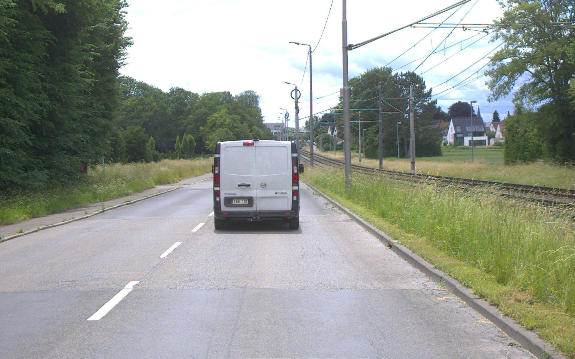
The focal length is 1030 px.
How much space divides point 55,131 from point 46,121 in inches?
20.4

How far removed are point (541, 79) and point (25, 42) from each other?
5064 cm

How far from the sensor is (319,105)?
68.0m

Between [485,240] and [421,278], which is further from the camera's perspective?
[485,240]

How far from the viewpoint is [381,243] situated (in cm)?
1884

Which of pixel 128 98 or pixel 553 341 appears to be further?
pixel 128 98

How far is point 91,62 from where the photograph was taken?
42.9 meters

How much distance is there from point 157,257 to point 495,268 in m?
5.29

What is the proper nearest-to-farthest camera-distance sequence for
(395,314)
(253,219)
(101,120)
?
(395,314), (253,219), (101,120)

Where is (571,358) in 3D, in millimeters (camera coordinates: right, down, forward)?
(2101, 1335, 7535)

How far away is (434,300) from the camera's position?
36.3ft

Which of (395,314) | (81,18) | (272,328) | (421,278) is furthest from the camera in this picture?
(81,18)

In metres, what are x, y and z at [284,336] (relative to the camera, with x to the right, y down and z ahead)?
(-0.01, 1.36, 8.77)

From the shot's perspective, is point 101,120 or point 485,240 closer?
point 485,240

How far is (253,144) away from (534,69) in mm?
61164

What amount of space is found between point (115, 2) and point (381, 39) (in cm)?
1802

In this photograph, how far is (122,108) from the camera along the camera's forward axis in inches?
2078

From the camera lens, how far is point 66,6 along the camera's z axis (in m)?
34.3

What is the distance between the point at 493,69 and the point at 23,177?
5051 centimetres

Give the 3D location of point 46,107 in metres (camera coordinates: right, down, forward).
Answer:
(-8.85, -2.51, 38.03)

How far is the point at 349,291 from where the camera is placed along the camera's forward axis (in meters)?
11.8

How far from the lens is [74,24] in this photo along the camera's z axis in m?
41.3

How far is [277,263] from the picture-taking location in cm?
1471
